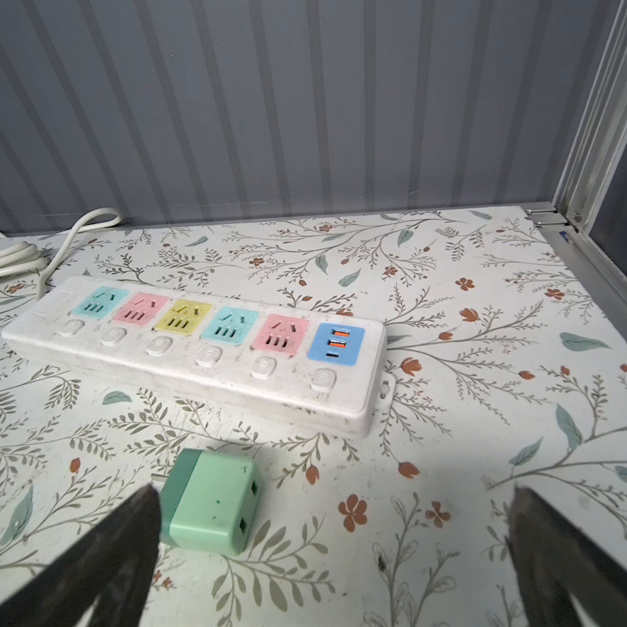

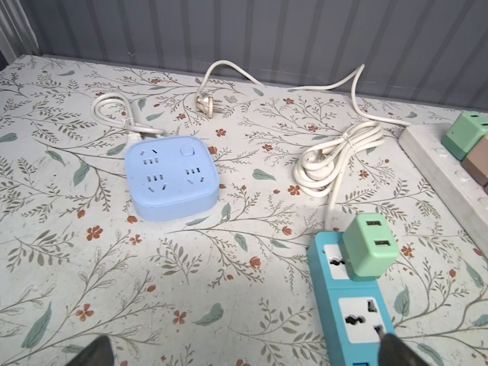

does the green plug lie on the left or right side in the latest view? right
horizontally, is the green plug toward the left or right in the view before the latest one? left
